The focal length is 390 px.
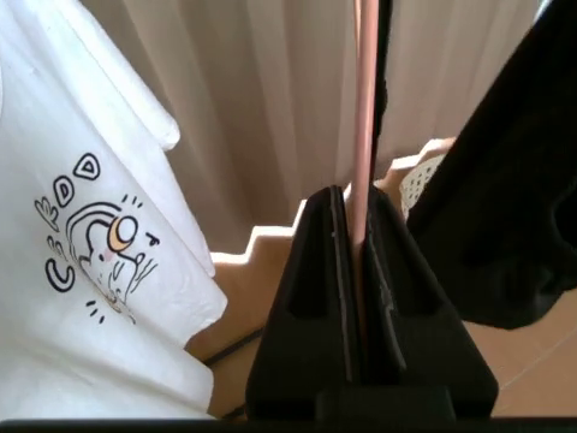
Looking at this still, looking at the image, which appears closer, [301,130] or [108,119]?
[108,119]

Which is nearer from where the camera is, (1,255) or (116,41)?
(1,255)

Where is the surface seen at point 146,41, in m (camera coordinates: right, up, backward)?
(-0.251, 0.311, -0.716)

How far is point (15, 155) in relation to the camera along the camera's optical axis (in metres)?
0.370

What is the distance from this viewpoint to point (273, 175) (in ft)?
3.924

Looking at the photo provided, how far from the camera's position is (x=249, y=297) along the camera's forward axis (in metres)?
1.255

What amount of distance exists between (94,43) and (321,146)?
2.665ft

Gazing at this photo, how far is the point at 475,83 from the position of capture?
1368 millimetres

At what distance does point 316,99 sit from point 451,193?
2.148ft

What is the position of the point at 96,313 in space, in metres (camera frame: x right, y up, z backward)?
(-0.216, -0.109, -0.461)

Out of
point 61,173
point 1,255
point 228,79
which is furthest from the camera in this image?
point 228,79

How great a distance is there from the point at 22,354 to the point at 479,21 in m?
1.317

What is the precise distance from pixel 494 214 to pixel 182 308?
0.571 m

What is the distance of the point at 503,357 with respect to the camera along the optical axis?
1.086 m

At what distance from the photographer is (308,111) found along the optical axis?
1079 millimetres

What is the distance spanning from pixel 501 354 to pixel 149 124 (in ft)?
3.601

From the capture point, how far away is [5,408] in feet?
1.077

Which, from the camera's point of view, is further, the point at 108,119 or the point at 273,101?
the point at 273,101

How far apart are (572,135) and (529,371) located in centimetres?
97.3

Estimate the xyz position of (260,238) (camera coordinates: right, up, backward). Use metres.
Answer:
(-0.096, -0.076, -1.381)

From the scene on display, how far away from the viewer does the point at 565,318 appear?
3.720 feet

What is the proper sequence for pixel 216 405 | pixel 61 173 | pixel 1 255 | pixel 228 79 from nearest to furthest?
pixel 1 255, pixel 61 173, pixel 228 79, pixel 216 405

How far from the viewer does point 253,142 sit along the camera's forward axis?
1.063 m
